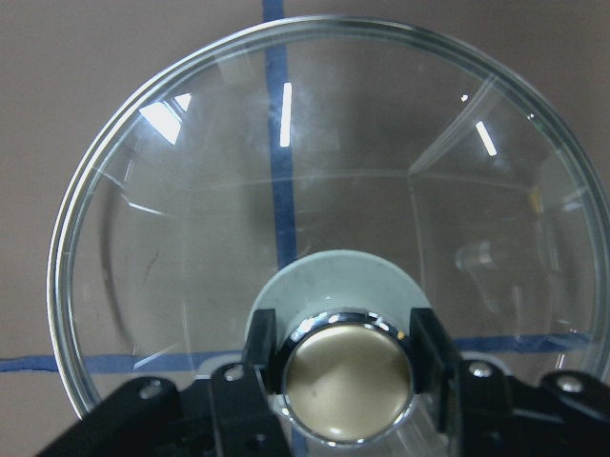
From the lens, point (132,352) is about 0.22 m away.
The camera depth at point (560,267) is 0.20 m.
Point (58,119) has a depth from the camera of 0.20 m.
The camera sees point (361,234) at a depth of 0.21 m.
The Euclidean distance from point (361,234) to point (207,395) measures 0.12 m.
